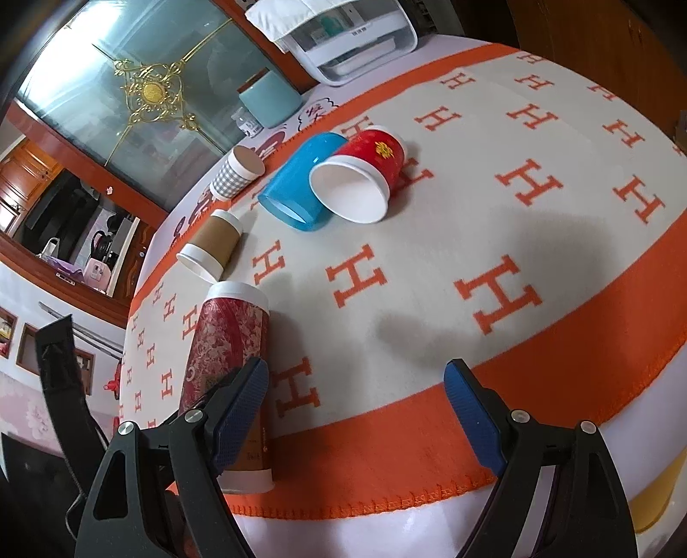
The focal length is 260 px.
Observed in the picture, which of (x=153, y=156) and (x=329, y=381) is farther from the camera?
(x=153, y=156)

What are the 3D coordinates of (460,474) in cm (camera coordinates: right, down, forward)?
(6.6, 11.3, 12.8)

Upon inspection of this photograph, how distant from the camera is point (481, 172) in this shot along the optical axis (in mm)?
203

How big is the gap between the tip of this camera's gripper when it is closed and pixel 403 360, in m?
0.059

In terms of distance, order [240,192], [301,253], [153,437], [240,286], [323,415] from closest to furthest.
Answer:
[153,437]
[323,415]
[240,286]
[301,253]
[240,192]

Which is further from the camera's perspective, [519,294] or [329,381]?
[329,381]

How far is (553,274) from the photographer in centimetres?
14.5

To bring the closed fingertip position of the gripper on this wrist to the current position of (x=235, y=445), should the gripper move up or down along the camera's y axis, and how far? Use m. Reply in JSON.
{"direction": "down", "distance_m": 0.017}

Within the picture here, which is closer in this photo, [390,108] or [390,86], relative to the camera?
[390,108]

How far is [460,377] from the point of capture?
0.324 ft

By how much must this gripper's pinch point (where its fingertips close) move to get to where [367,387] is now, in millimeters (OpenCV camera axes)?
(8, 31, 53)

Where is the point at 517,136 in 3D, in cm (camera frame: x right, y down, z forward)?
(16.7, -16.2, 19.7)

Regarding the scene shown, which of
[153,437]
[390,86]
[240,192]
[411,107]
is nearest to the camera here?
[153,437]

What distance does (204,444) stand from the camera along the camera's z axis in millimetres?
64

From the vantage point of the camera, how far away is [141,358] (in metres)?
0.424

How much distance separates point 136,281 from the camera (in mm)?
1300

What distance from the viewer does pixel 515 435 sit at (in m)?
0.065

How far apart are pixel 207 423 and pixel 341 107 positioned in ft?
1.619

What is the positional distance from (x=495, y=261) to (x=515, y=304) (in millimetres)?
35

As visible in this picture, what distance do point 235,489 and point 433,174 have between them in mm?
311

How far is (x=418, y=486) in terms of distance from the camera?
13.6cm

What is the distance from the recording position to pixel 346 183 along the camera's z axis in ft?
0.703

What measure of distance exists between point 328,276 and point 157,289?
0.507 metres

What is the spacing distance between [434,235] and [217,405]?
0.189 metres

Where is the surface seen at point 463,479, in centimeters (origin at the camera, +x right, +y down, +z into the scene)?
(6.8, 11.6, 12.5)

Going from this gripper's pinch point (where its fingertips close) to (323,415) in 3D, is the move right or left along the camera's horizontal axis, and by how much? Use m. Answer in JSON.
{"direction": "left", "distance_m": 0.025}

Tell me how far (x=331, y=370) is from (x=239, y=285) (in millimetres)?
106
